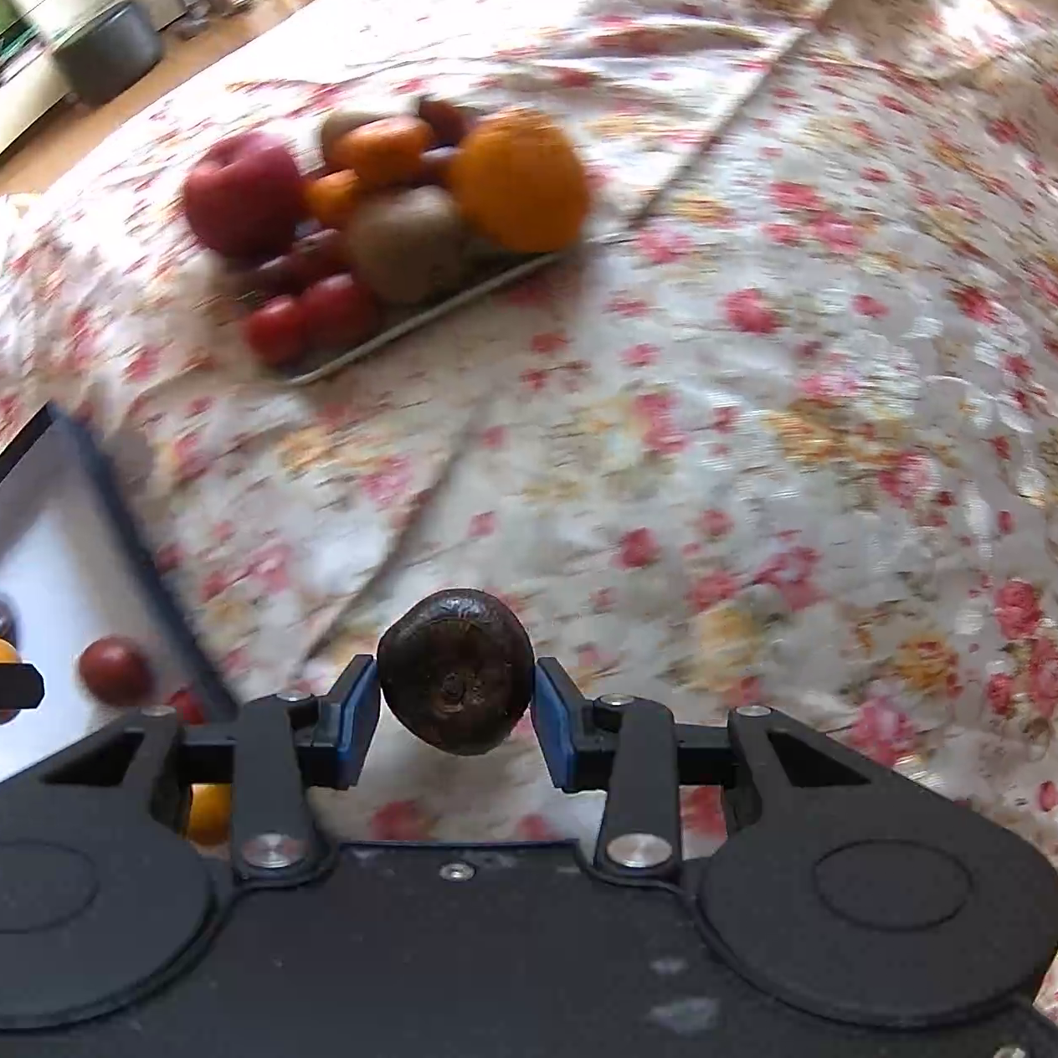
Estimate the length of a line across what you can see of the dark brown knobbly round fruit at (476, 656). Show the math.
True span: about 3.4 cm
Endpoints: (402, 724), (518, 619)
Apparent span = sqrt((518 - 402)^2 + (724 - 619)^2) = 156 px
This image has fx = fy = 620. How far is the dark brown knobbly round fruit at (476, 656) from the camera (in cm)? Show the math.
Depth = focal length * true span / apparent span = 620 * 3.4 / 156 = 13.5 cm
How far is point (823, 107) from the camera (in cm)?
27.8
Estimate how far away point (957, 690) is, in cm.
16.7
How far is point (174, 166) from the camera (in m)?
0.41
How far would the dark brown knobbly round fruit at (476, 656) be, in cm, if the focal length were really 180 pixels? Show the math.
Depth = focal length * true span / apparent span = 180 * 3.4 / 156 = 3.9 cm
